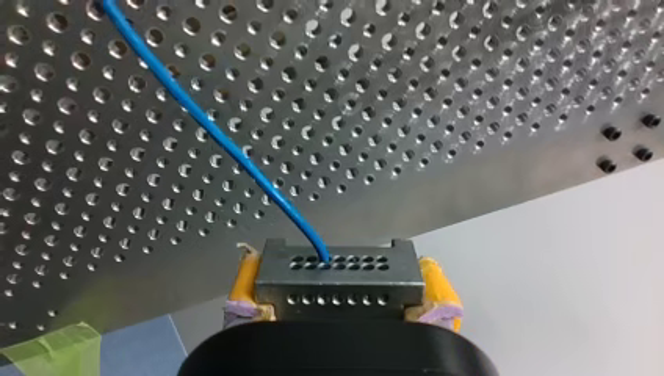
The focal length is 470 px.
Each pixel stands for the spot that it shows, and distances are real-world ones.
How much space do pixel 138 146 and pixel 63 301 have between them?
0.482 feet

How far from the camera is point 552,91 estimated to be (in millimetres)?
312

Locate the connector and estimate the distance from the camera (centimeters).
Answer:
(340,278), 11.4 centimeters

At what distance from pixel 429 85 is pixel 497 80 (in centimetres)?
4.4

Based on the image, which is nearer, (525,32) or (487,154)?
(525,32)

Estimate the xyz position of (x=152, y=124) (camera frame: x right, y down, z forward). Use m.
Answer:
(-0.105, -0.044, 0.273)

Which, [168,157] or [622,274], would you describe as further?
[622,274]

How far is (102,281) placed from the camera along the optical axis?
1.110ft

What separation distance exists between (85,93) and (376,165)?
0.593 ft

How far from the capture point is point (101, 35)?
0.24 metres

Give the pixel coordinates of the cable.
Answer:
[212,129]

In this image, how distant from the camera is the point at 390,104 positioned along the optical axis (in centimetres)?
29.5

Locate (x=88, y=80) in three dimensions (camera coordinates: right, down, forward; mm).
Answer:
(-131, -64, 252)

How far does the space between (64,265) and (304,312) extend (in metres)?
0.27

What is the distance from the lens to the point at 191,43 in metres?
0.25

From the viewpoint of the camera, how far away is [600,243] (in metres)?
0.76

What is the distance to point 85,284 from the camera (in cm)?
33.7

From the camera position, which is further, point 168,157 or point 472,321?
point 472,321

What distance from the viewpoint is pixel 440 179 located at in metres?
0.34
